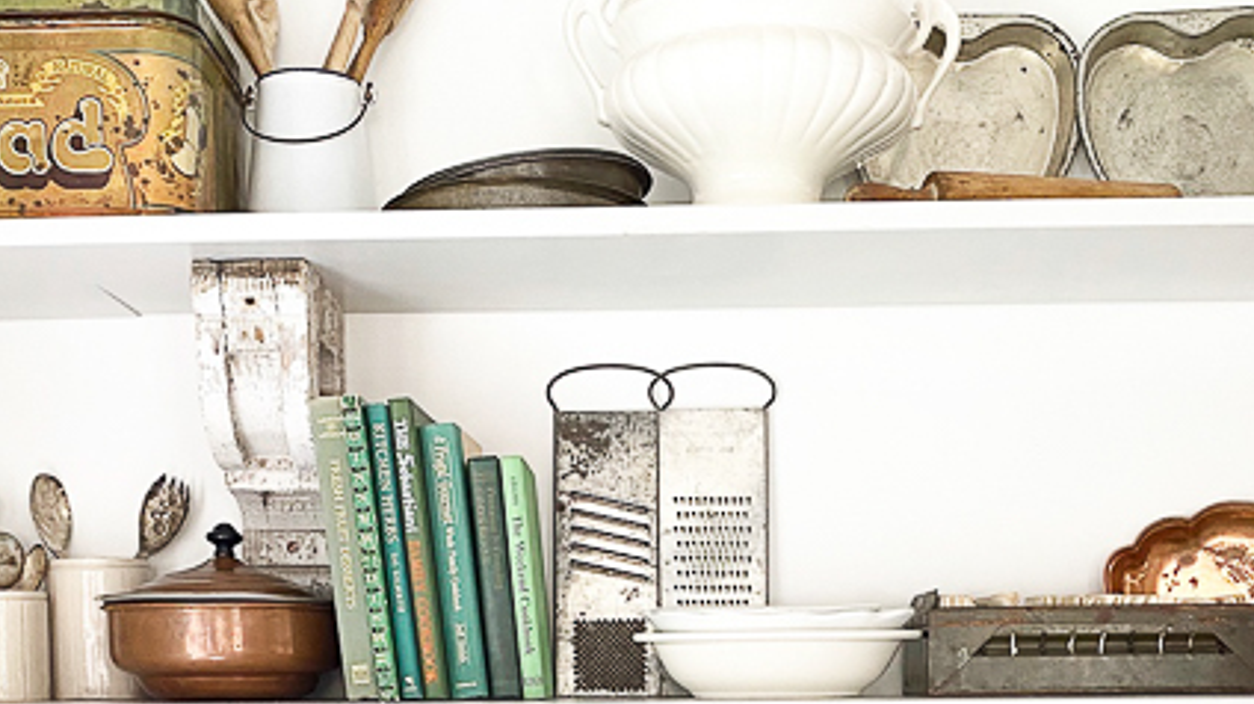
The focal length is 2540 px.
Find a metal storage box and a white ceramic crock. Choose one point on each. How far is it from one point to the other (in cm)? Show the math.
Metal storage box: at (10, 99), depth ≈ 196.1 cm
White ceramic crock: at (758, 69), depth ≈ 188.8 cm
Offset in the image plane ≈ 57.2 cm
Depth offset = 196.1 − 188.8 = 7.3 cm
Straight-line distance = √(offset in the image plane² + depth offset²) = √(57.2² + 7.3²) = 57.7 cm
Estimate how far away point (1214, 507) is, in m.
2.12
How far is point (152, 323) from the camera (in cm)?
215.4
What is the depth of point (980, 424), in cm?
214.3
